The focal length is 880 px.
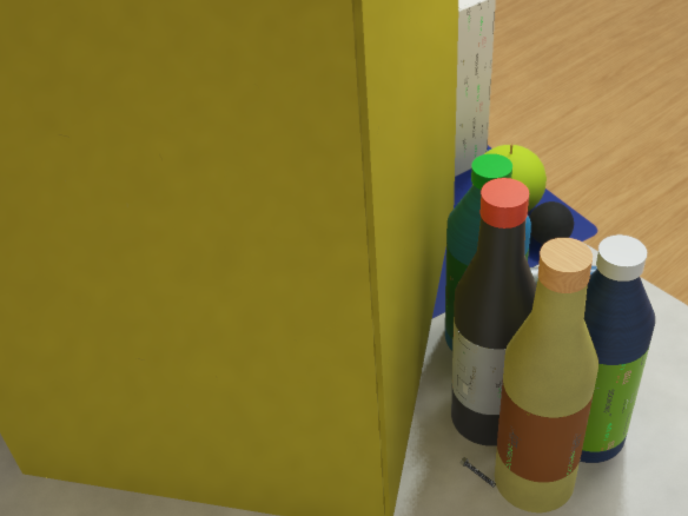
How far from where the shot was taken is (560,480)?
626 mm

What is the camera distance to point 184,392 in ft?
1.904

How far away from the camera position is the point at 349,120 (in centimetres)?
40.5

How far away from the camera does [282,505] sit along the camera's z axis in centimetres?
65.3

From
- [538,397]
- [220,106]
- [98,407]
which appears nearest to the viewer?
[220,106]

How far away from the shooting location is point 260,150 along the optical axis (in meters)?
0.428

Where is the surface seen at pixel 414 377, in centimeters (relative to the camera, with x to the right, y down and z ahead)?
(5.6, 9.5, 70.2)

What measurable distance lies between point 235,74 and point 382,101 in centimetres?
7.8

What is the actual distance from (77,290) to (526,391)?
0.287 m

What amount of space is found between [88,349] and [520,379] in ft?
0.913

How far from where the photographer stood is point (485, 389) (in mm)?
651

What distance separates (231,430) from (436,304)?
27.9cm

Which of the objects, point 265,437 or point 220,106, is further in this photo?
point 265,437

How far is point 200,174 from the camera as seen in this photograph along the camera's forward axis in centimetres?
44.7

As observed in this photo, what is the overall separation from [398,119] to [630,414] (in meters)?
0.311

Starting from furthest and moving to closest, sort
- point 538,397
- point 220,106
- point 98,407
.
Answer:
point 98,407
point 538,397
point 220,106

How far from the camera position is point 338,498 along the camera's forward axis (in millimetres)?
629

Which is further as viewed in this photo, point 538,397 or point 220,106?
point 538,397

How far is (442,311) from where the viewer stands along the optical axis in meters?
0.807

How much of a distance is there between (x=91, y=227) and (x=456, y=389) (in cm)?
31.7

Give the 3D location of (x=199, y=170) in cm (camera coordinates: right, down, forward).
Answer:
(-7.3, -4.4, 44.5)

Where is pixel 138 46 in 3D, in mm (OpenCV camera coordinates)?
(-93, -96, 402)

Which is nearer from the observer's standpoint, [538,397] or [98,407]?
[538,397]
